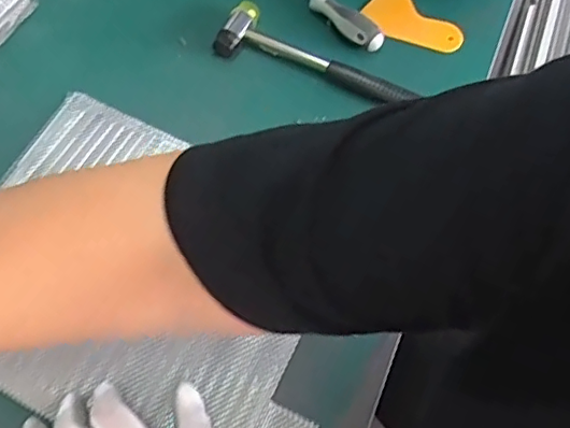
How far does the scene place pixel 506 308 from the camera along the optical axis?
0.23 metres

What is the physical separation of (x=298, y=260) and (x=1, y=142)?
44.5cm

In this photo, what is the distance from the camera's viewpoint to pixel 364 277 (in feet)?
0.81

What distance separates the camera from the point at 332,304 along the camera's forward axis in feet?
0.83

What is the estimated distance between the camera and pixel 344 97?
1.929 feet

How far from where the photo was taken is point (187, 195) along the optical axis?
10.35 inches

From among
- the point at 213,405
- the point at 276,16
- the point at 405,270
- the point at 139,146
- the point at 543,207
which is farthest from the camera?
the point at 276,16

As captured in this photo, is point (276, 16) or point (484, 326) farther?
point (276, 16)

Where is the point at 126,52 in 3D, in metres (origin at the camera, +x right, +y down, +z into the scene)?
(-0.159, -0.162, 0.602)

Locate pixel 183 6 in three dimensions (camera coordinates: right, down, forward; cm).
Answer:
(-10.6, -21.6, 62.8)

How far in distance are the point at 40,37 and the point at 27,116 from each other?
0.274 feet

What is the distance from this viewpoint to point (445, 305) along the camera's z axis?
246mm

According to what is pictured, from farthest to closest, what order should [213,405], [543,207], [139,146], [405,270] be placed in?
[139,146] > [213,405] > [405,270] > [543,207]

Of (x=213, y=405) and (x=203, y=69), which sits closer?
(x=213, y=405)

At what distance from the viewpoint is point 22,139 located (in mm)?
588

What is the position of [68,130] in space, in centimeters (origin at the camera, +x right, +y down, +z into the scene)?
(-19.8, -7.6, 55.1)

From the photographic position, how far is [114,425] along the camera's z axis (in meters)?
0.42

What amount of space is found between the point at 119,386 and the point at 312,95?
1.017 feet

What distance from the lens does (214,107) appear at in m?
0.59

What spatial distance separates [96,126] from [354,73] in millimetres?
247

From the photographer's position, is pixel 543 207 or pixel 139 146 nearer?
pixel 543 207

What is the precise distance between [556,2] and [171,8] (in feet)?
2.06

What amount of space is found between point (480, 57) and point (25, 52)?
0.54 metres
